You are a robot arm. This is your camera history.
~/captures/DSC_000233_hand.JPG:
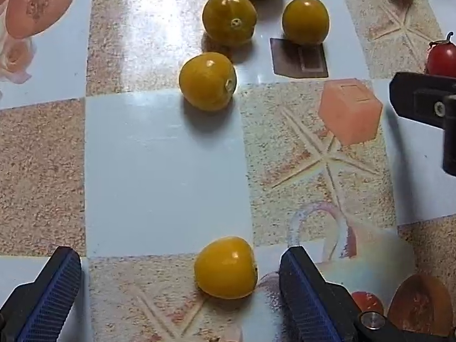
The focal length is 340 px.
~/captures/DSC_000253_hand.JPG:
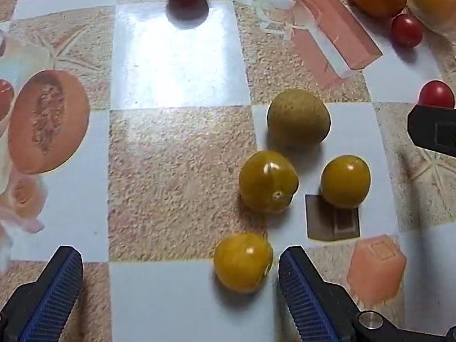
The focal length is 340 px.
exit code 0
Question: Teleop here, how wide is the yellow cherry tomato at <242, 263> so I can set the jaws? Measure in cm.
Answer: 2.1

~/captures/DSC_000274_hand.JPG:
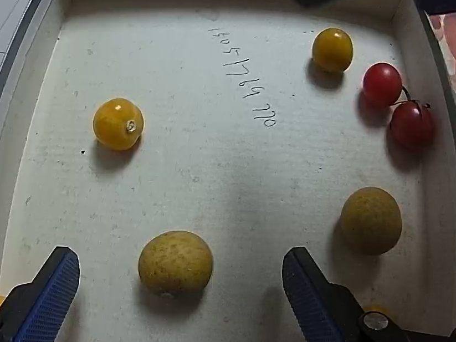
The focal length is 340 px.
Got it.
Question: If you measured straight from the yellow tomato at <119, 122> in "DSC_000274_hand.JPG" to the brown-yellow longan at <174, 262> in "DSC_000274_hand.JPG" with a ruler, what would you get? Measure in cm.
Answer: 6.2

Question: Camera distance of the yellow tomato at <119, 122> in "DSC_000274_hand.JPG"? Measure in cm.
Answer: 14.1

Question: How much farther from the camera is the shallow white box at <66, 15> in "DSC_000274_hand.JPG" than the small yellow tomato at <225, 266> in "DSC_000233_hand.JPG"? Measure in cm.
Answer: 8.4

